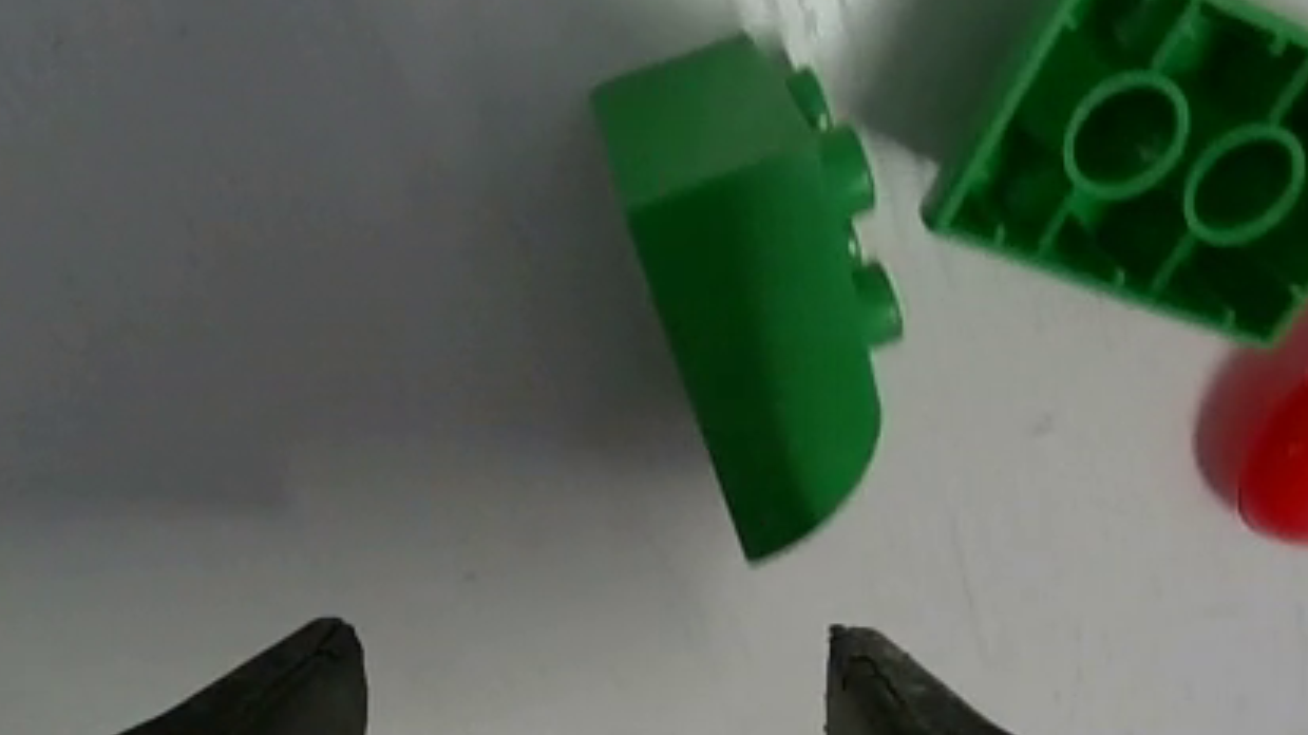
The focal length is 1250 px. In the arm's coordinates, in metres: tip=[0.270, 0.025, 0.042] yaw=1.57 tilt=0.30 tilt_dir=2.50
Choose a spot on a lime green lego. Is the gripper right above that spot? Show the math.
Lime green lego: pixel (1182, 150)
Where the gripper would land: (556, 494)
Gap right in the image ~ 0.068 m
Gap up in the image ~ 0.053 m
Image right, in the arm's axes = (cos(yaw), sin(yaw)) = (cos(1.57), sin(1.57)) = (0.001, 1.000)
Image up, in the arm's axes = (-sin(yaw), cos(yaw)) = (-1.000, 0.001)
Move = gap right * image right + gap up * image up = 0.068 * (0.001, 1.000) + 0.053 * (-1.000, 0.001) = (-0.053, 0.068) m
Target = tip + move = (0.270, 0.025) + (-0.053, 0.068) = (0.217, 0.093) m
Length of the move = sqrt((-0.053)**2 + 0.068**2) = 0.086 m
Lined up (within 0.02 m)? 0.086 >= 0.02, so no
